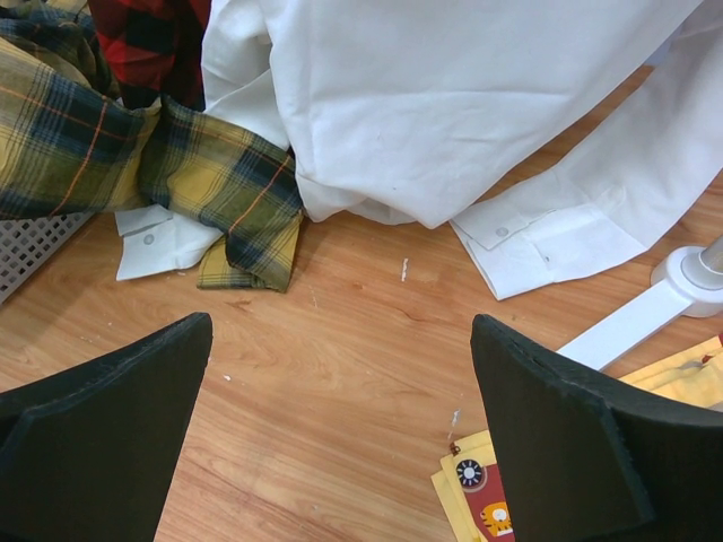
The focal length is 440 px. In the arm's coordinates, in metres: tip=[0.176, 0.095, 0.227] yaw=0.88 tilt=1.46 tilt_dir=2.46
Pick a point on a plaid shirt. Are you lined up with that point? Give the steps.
Plaid shirt: pixel (76, 151)
Going straight down, the gripper lands at: (368, 456)
Gap right in the image ≈ -0.226 m
Gap up in the image ≈ 0.203 m
Image right, in the arm's axes = (cos(yaw), sin(yaw)) = (cos(0.88), sin(0.88)) = (0.637, 0.771)
Image up, in the arm's axes = (-sin(yaw), cos(yaw)) = (-0.771, 0.637)
Move = gap right · image right + gap up · image up = -0.226 · (0.637, 0.771) + 0.203 · (-0.771, 0.637) = (-0.300, -0.045) m
New position = tip + move = (0.176, 0.095) + (-0.300, -0.045) = (-0.124, 0.050) m
Distance to move = √((-0.300)² + (-0.045)²) = 0.303 m
Lined up (within 0.02 m)? 0.303 ≥ 0.02, so no
